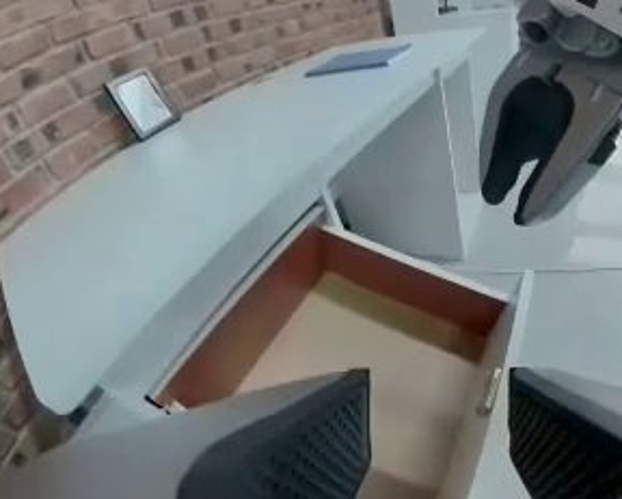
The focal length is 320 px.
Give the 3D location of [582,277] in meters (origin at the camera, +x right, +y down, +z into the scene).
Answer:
(0.824, 0.111, 0.769)

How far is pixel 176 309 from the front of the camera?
306 mm

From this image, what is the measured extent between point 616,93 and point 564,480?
0.182m

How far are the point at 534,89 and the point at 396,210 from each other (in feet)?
2.932

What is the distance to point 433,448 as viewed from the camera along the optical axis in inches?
13.57

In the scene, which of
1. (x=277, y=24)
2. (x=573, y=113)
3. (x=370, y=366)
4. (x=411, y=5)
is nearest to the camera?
(x=573, y=113)

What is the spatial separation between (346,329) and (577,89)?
0.417 m

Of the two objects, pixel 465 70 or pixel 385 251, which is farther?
pixel 465 70

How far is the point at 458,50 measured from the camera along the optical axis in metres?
0.567

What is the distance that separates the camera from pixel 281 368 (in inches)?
17.74

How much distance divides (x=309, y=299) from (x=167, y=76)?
658 mm

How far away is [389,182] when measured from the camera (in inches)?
38.77

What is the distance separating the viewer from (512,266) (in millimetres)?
924

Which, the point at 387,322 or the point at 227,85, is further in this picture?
the point at 227,85

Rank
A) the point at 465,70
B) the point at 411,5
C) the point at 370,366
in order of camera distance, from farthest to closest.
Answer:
1. the point at 411,5
2. the point at 465,70
3. the point at 370,366

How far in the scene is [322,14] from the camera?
3.611ft

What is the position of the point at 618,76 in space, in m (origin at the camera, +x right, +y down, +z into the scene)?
(0.154, -0.093, 0.103)

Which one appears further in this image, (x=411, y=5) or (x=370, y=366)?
(x=411, y=5)

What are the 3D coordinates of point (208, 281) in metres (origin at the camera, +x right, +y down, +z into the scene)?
(-0.099, 0.031, 0.329)

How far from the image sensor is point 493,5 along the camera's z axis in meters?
1.320

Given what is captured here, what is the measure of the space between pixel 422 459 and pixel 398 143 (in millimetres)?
777

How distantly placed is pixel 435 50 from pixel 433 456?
2.465 ft

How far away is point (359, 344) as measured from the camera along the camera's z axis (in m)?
0.455
